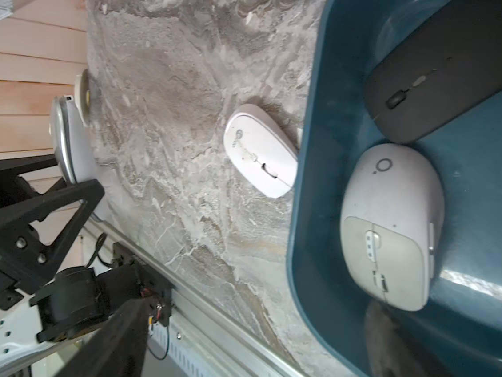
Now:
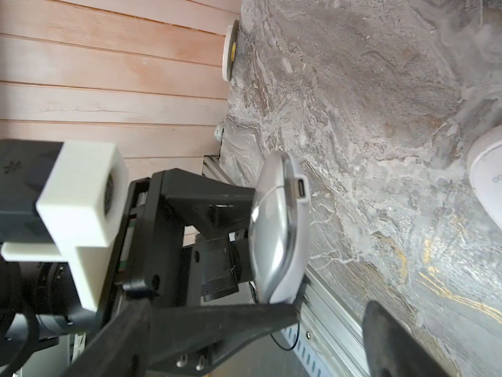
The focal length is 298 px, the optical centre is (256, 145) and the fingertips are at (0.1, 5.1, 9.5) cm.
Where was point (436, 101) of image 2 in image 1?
[211, 103]
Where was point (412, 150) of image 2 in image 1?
[207, 144]
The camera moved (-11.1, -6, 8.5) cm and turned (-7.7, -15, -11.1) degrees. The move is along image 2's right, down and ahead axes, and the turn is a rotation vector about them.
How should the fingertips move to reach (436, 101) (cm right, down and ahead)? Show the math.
In image 1: (211, 103)
Lens distortion: small
Corrected for the turn = (211, 103) rotated by (7.7, 15, 11.1) degrees = (302, 61)
Parallax in x = 302 − 436 = -134 px
Pixels from centre = 302 − 256 = 46 px
Depth = (focal length × move right − pixels from centre × move ahead) ÷ parallax = (298 × (-11.1) − 46 × 8.5) ÷ (-134) = (-3307.8 − 391) ÷ (-134) = -3698.8 ÷ (-134) = 27.6 cm
Right of the camera ≈ 16.8 cm
Down from the camera ≈ -3.8 cm
Offset = (right, down, depth) − fingertips = (16.8, -3.8, 27.6) − (0.1, 5.1, 9.5) = (16.7, -8.9, 18.1) cm
Would the fingertips close on that exact spot? no
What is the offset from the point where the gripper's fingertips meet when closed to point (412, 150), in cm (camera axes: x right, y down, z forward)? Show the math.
In image 1: (207, 144)
Lens distortion: small
Corrected for the turn = (207, 144) rotated by (7.7, 15, 11.1) degrees = (290, 102)
Parallax in x = 290 − 412 = -122 px
Pixels from centre = 290 − 256 = 34 px
Depth = (focal length × move right − pixels from centre × move ahead) ÷ parallax = (298 × (-11.1) − 34 × 8.5) ÷ (-122) = (-3307.8 − 289) ÷ (-122) = -3596.8 ÷ (-122) = 29.5 cm
Right of the camera = (x − centre x) × depth ÷ focal length = (412 − 256) × 29.5 ÷ 298 = 15.4 cm
Down from the camera = (y − centre y) × depth ÷ focal length = (150 − 145) × 29.5 ÷ 298 = 0.5 cm
Offset = (right, down, depth) − fingertips = (15.4, 0.5, 29.5) − (0.1, 5.1, 9.5) = (15.3, -4.6, 20.0) cm
Would the fingertips close on that exact spot? no
